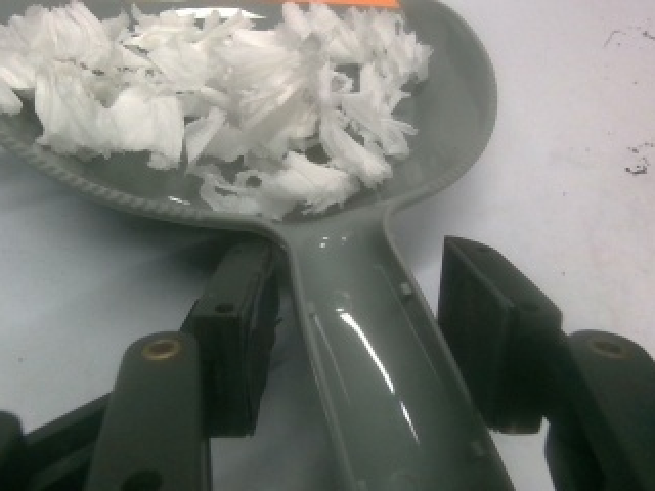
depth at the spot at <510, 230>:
16.6 centimeters
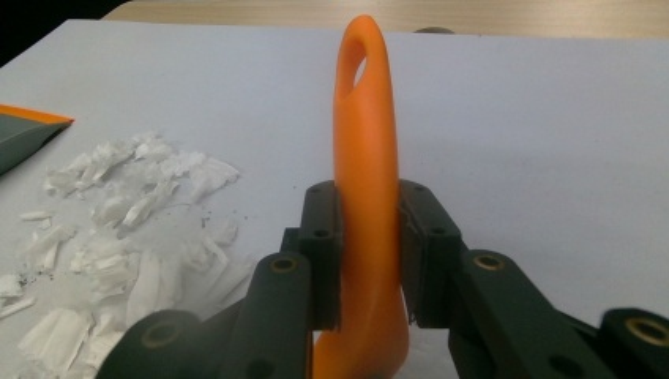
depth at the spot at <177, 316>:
6.0 centimeters
